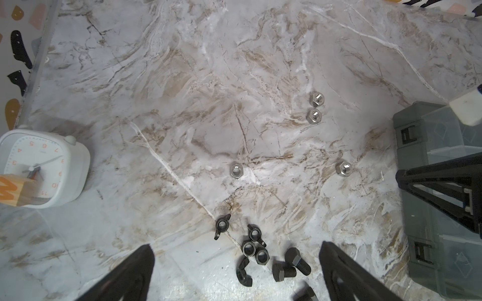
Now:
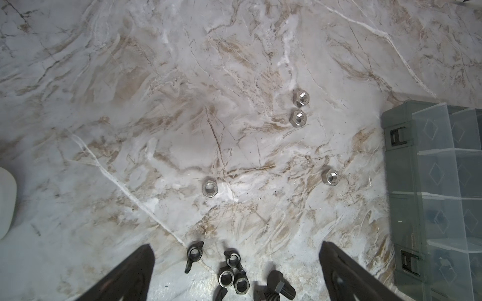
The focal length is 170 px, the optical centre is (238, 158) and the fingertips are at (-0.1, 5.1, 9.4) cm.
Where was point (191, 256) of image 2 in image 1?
[219, 227]
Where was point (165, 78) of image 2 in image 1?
[203, 81]
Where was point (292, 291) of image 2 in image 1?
[308, 268]
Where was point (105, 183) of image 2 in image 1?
[153, 161]
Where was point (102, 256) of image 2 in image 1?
[147, 220]
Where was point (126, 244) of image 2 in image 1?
[167, 212]
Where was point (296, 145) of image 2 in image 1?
[312, 139]
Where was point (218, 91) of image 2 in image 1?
[245, 91]
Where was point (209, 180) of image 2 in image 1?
[236, 165]
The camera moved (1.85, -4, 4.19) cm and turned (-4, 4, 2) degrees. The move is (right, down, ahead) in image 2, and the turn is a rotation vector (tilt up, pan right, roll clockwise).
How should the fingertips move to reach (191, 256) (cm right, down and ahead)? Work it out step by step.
Same point in image 1: (219, 227)
Lens distortion: small
Without the rotation = (219, 227) rotated by (4, -4, -2) degrees = (210, 215)
Parallax in y = 215 − 256 = -41 px
Pixels from centre = 215 − 158 = 57 px
Depth = (focal length × move down − pixels from centre × move ahead) ÷ parallax = (170 × (-4) − 57 × 4.19) ÷ (-41) = (-680 − 238.83) ÷ (-41) = -918.83 ÷ (-41) = 22.4 cm
Right of the camera ≈ -6.1 cm
Down from the camera ≈ 12.0 cm
Offset = (right, down, depth) − fingertips = (-6.1, 12.0, 22.4) − (-0.1, 5.1, 9.4) = (-6.0, 6.9, 13.0) cm
Between the fingers? no
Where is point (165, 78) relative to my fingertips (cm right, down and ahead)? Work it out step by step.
Same point in image 1: (203, 81)
Lens distortion: small
Without the rotation = (203, 81) rotated by (4, -4, -2) degrees = (186, 66)
Parallax in x = 186 − 165 = 21 px
Pixels from centre = 186 − 238 = -52 px
Depth = (focal length × move right − pixels from centre × move ahead) ÷ parallax = (170 × 1.85 − (-52) × 4.19) ÷ 21 = (314.5 − (-217.88)) ÷ 21 = 532.38 ÷ 21 = 25.4 cm
Right of the camera ≈ -10.8 cm
Down from the camera ≈ -11.1 cm
Offset = (right, down, depth) − fingertips = (-10.8, -11.1, 25.4) − (-0.1, 5.1, 9.4) = (-10.7, -16.2, 16.0) cm
Between the fingers? no
